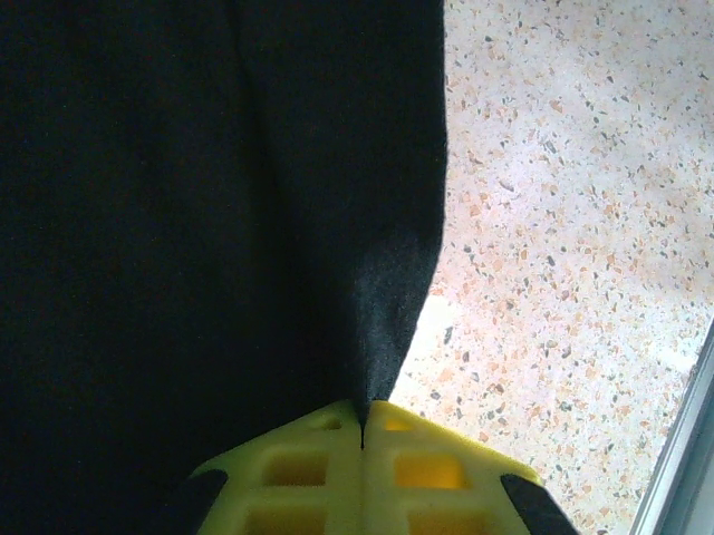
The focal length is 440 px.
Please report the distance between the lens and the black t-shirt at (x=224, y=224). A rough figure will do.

0.10 m

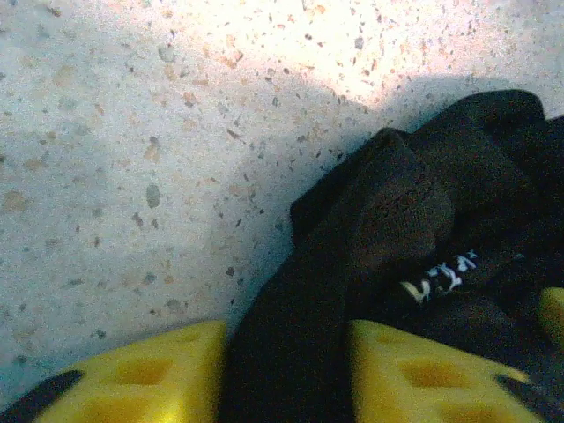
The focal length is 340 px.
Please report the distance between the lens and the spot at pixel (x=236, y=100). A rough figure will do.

0.09 m

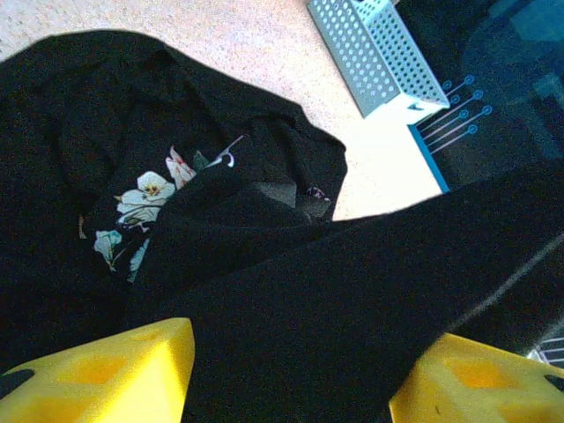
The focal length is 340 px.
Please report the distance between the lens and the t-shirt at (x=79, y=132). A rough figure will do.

0.25 m

